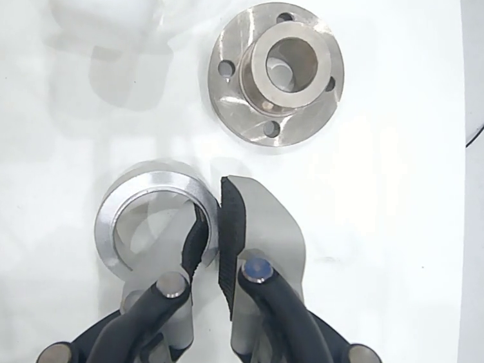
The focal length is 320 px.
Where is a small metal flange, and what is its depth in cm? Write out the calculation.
Pixel: (276, 64)
Edges: (275, 2), (275, 146)
Size in the image = 146 - 2 = 144 px
Real size ≈ 6.1 cm
Distance from the camera = focal length * real size / size in the image = 320 * 6.1 / 144 = 13.6 cm
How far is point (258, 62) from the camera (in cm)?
12.0
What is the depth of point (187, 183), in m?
0.116
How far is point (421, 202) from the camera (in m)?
0.149
